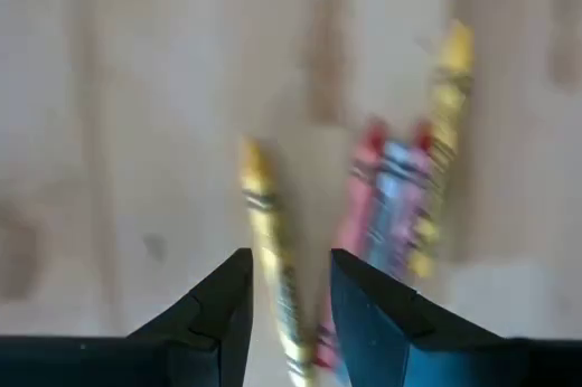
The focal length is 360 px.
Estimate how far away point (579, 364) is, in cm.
3.5
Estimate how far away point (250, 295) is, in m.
0.09
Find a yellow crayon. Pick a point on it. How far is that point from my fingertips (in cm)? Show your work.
Where the fingertips would meet: at (295, 267), depth ≈ 11.0 cm
Yellow crayon: at (454, 68), depth ≈ 13.3 cm
Forward = object depth - fingertip depth = 13.3 - 11.0 = 2.3 cm
Right of the fingertips ≈ 6.1 cm
Down from the fingertips ≈ -6.9 cm
Straight-line distance = √(forward² + right² + down²) = √(2.3² + 6.1² + (-6.9)²) = 9.5 cm
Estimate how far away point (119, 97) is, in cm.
11.6
